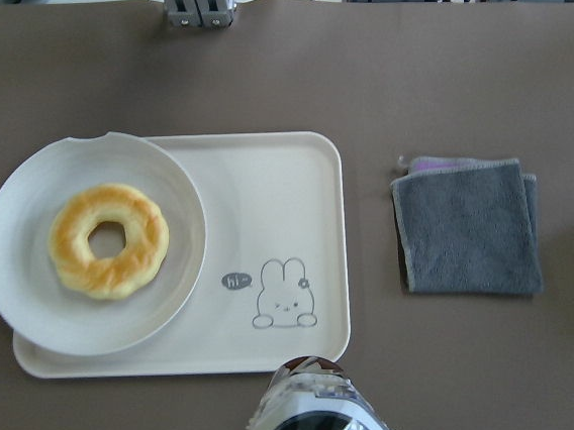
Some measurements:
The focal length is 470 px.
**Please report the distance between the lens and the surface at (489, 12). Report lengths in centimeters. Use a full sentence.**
Relative to the camera, the surface at (489, 12) sits at a depth of 49.3 cm.

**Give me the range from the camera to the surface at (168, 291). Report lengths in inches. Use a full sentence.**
The estimated depth of the surface at (168, 291) from the camera is 17.2 in.

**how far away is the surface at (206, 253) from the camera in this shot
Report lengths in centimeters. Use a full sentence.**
The z-distance from the camera to the surface at (206, 253) is 44.9 cm.

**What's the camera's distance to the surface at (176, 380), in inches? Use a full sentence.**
The surface at (176, 380) lies at roughly 16.9 in from the camera.

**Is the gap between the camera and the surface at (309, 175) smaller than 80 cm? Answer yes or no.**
yes

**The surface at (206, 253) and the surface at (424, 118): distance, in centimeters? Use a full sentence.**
From the surface at (206, 253) to the surface at (424, 118) it is 25.7 cm.

